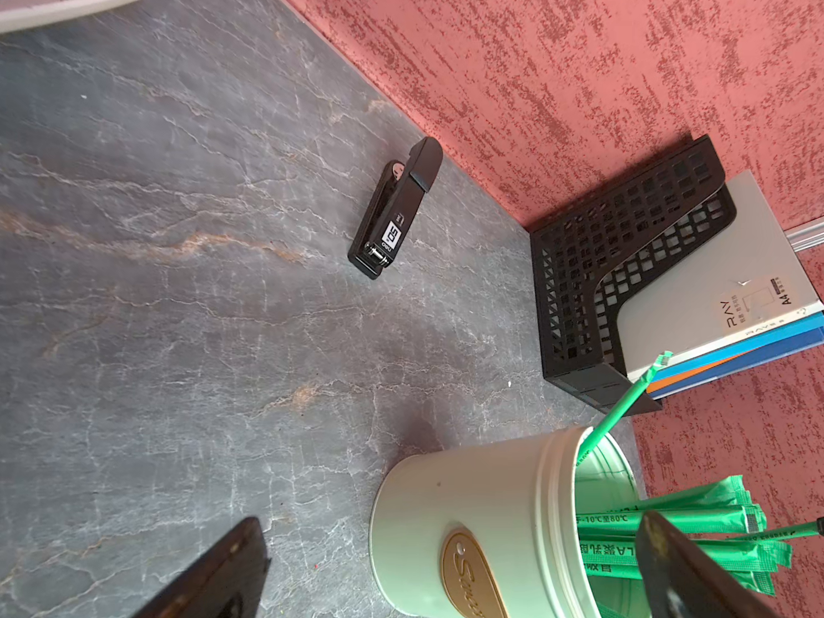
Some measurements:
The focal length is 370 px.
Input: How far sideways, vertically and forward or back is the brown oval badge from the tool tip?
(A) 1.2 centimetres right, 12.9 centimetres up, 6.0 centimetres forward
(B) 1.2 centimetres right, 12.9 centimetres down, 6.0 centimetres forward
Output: B
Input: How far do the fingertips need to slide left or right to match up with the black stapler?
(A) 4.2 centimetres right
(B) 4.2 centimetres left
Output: B
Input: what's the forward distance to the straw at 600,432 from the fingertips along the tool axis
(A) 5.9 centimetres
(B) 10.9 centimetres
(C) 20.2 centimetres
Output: B
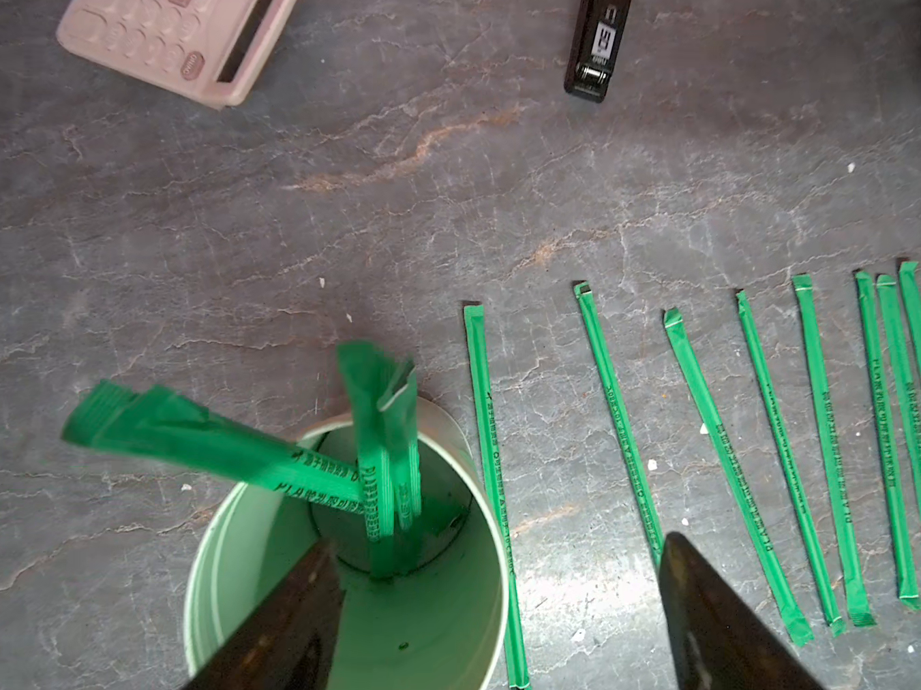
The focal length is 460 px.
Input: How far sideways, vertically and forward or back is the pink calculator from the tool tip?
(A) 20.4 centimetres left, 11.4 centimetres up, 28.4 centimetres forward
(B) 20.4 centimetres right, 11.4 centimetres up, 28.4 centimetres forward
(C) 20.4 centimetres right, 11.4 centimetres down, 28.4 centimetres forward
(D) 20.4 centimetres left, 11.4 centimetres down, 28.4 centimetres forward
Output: A
